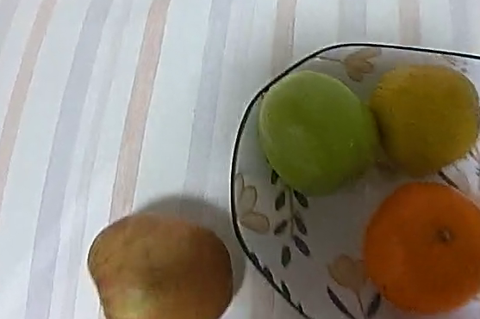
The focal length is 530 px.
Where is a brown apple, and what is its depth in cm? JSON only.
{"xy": [162, 272], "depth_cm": 21.3}
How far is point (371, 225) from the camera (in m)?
0.239
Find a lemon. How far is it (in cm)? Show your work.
Location: (425, 110)
Edges: (411, 65), (445, 166)
Apparent size = √((445 - 411)² + (166 - 65)²) = 107 px
Physical size ≈ 5.2 cm
Distance = focal length × physical size / apparent size = 530 × 5.2 / 107 = 25.8 cm
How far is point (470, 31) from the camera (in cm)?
32.0
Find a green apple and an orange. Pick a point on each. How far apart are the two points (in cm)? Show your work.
Green apple: pixel (314, 129), depth ≈ 23.1 cm
Orange: pixel (430, 242), depth ≈ 22.4 cm
Offset across the image ≈ 7.0 cm
Depth offset = 23.1 - 22.4 = 0.7 cm
Total distance = √(offset across the image² + depth offset²) = √(7.0² + 0.7²) = 7.0 cm
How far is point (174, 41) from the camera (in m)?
0.305
